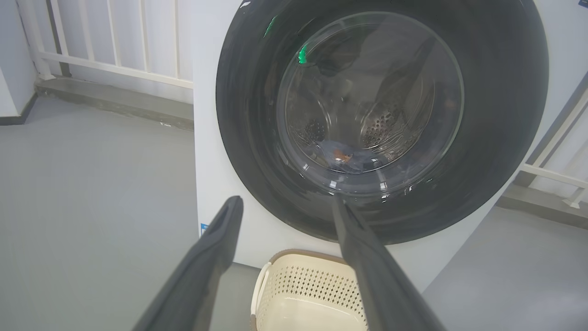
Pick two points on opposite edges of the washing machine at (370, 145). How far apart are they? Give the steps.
Physical size: about 55.9 cm
Edge pixels: (195, 145), (534, 145)
Size in pixels = 534 - 195 = 339 px
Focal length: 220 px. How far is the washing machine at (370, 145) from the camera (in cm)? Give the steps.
Distance from the camera = focal length * physical size / size in pixels = 220 * 55.9 / 339 = 36.3 cm
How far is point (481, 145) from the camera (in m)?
0.336
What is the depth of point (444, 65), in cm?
31.3
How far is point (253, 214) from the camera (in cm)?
50.2
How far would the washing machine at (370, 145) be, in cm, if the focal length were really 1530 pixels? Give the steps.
Distance from the camera = focal length * physical size / size in pixels = 1530 * 55.9 / 339 = 252.3 cm
